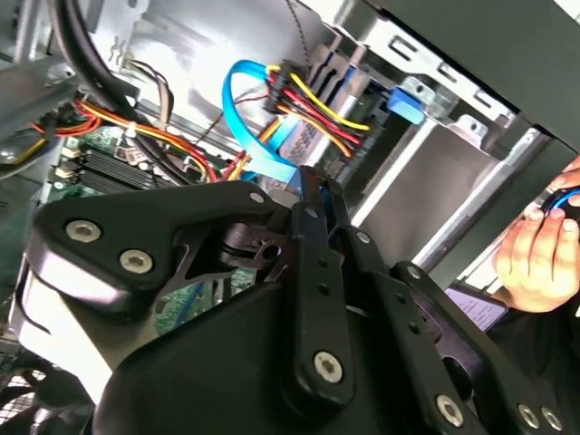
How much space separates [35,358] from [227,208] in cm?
33.4

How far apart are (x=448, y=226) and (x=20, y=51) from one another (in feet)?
0.766

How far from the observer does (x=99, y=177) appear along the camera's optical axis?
1.010 ft

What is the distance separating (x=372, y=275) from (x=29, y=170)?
0.336 meters

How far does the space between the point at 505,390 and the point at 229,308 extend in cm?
6.6

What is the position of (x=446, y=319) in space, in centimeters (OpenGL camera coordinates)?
(4.6, -3.0, -10.4)

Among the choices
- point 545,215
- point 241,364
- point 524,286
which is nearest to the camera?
point 241,364

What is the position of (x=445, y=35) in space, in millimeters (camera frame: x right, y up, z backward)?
(60, 69, -136)

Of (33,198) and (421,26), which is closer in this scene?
(421,26)

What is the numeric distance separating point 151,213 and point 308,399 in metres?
0.053

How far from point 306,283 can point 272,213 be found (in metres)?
0.036

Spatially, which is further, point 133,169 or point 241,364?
point 133,169

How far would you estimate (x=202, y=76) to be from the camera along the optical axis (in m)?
0.294

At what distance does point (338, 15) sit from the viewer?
0.435 feet

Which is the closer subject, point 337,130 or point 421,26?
point 421,26

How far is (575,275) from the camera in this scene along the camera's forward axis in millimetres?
376

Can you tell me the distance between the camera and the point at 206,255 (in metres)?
0.107

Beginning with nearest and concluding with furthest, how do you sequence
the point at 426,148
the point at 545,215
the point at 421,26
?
the point at 421,26 → the point at 426,148 → the point at 545,215

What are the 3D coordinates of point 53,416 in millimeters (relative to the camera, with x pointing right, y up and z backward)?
(-199, -170, -300)

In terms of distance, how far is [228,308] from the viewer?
76 millimetres

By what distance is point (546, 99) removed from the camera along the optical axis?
15.3 centimetres

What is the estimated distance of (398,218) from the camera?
268 mm

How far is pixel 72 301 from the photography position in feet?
0.223
